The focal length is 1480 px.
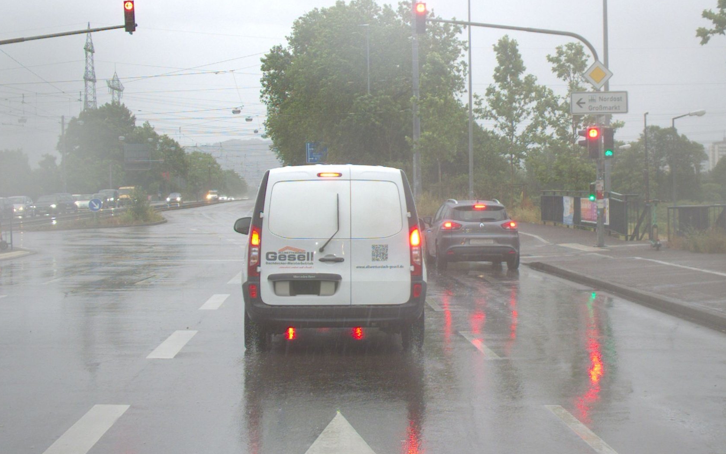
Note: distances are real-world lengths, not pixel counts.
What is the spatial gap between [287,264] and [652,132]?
27.0m

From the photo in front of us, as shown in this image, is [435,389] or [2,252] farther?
[2,252]

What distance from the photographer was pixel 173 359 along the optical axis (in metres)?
13.6

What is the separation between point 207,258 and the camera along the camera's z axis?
44.6 ft

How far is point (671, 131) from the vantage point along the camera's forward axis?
129 ft

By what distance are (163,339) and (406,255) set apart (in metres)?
2.36

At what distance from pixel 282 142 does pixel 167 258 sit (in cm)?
150

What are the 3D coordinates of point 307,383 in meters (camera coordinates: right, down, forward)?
(-0.51, 1.43, 13.64)

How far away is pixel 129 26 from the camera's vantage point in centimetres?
3918

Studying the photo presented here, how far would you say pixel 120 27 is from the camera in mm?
39094

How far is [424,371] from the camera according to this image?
13318 millimetres

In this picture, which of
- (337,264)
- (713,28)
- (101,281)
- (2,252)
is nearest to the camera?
(337,264)

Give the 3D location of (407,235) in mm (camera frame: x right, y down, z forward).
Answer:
(409, 77, 13727)

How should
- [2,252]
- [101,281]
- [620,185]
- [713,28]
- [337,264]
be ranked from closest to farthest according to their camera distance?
[337,264] → [713,28] → [2,252] → [620,185] → [101,281]

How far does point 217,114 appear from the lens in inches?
533

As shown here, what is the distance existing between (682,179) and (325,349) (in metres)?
27.1

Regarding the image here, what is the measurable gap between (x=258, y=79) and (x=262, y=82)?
0.17 ft

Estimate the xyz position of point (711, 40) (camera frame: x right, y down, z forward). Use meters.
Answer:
(9.11, -4.86, 38.63)

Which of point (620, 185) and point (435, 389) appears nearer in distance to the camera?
point (435, 389)

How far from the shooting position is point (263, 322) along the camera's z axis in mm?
13588

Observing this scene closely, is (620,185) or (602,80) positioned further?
(620,185)

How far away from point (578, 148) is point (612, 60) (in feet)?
57.7

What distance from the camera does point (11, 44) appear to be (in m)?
39.2
